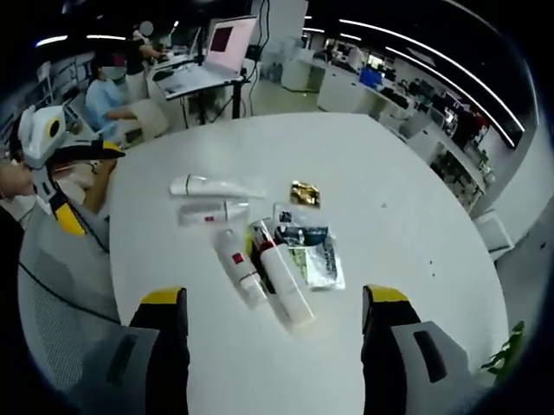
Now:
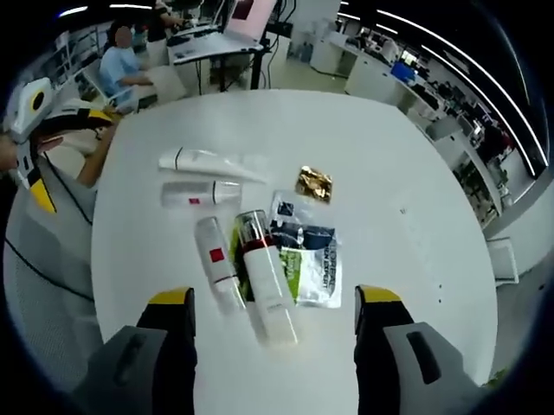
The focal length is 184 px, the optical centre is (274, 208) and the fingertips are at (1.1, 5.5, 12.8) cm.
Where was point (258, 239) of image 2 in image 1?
[269, 241]
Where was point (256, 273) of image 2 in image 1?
[273, 267]
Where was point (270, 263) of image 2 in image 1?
[281, 260]
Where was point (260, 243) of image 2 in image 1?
[271, 244]
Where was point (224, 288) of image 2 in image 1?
[248, 283]
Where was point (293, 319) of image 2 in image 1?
[308, 299]
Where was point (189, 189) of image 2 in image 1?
[204, 209]
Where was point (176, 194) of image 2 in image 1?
[193, 214]
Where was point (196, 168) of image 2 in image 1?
[204, 191]
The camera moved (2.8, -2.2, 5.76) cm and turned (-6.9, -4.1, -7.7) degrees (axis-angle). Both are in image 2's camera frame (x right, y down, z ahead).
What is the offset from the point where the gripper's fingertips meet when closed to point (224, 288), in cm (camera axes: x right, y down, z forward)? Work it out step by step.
Same point in image 1: (248, 283)
Lens distortion: too large to triangulate
Estimated depth: about 18.9 cm
Right of the camera: about -5.6 cm
Down from the camera: about 9.0 cm
From the fingertips = (right, down, depth) - fingertips = (-5.6, 9.0, 18.9) - (1.1, 5.5, 12.8) = (-6.7, 3.5, 6.1) cm
Between the fingers? no
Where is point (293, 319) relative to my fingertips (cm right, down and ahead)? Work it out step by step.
Same point in image 1: (308, 299)
Lens distortion: too large to triangulate
Estimated depth: about 17.6 cm
Right of the camera: about 2.1 cm
Down from the camera: about 12.2 cm
From the fingertips = (right, down, depth) - fingertips = (2.1, 12.2, 17.6) - (1.1, 5.5, 12.8) = (1.0, 6.7, 4.8) cm
Between the fingers? no
